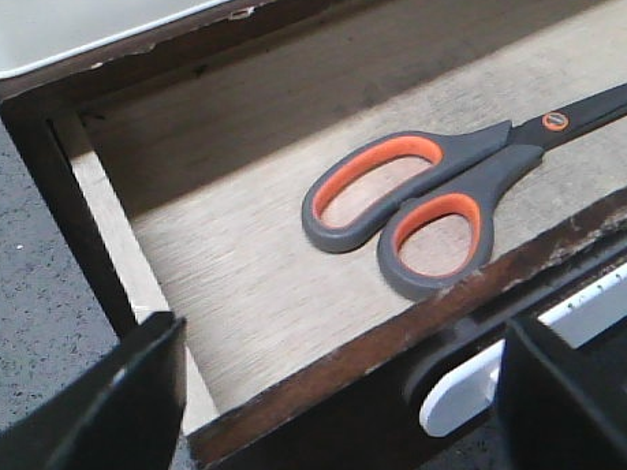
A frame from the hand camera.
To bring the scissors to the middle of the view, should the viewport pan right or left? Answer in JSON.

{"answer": "right"}

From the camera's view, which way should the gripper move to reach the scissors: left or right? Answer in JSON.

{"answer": "right"}

